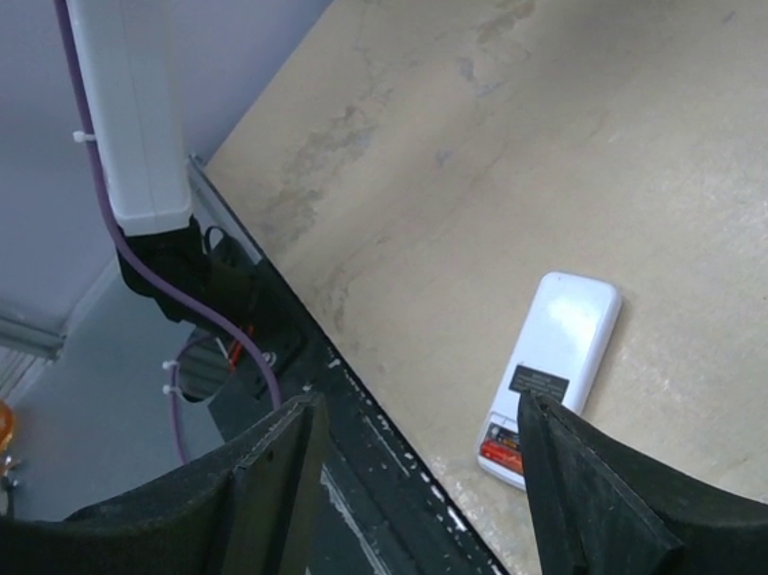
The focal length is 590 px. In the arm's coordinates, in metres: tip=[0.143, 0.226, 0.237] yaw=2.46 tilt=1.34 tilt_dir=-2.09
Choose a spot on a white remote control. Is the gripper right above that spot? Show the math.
White remote control: pixel (564, 336)
Where the gripper would land: (660, 493)
Gap right in the image ≈ -0.037 m
Gap up in the image ≈ 0.093 m
Image right, in the arm's axes = (cos(yaw), sin(yaw)) = (cos(2.46), sin(2.46)) = (-0.777, 0.630)
Image up, in the arm's axes = (-sin(yaw), cos(yaw)) = (-0.630, -0.777)
Move = gap right · image right + gap up · image up = -0.037 · (-0.777, 0.630) + 0.093 · (-0.630, -0.777) = (-0.030, -0.096) m
New position = tip + move = (0.143, 0.226) + (-0.030, -0.096) = (0.113, 0.130) m
Distance to move = √((-0.030)² + (-0.096)²) = 0.101 m
Lined up (within 0.02 m)? 0.101 ≥ 0.02, so no
